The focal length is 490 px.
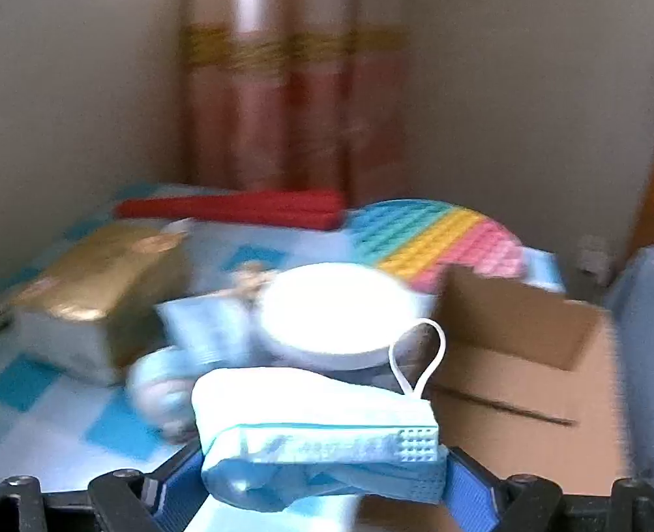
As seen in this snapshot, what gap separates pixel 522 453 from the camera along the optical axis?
28.0cm

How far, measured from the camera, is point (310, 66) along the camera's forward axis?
66.3 cm

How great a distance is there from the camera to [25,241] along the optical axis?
17.80 inches

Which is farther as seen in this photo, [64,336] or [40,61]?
[40,61]

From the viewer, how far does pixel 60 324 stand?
0.985ft

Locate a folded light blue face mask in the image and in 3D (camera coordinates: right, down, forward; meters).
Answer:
(317, 437), at (-0.002, 0.044, 0.121)

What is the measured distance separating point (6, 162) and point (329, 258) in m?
0.348

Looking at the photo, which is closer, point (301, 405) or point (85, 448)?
point (301, 405)

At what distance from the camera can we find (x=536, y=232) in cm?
117.0

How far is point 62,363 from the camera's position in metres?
0.321

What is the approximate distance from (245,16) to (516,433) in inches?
21.81

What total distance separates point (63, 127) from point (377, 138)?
65.5 cm

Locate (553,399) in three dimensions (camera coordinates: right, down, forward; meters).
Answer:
(0.168, 0.093, 0.320)

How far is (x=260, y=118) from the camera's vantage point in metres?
0.626

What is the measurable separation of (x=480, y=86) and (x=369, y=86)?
330 millimetres

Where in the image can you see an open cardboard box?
[527, 341]

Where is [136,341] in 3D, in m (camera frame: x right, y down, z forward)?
(-0.140, 0.052, 0.336)

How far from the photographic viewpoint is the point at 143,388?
0.272 metres

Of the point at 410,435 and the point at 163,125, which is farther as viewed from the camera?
the point at 163,125
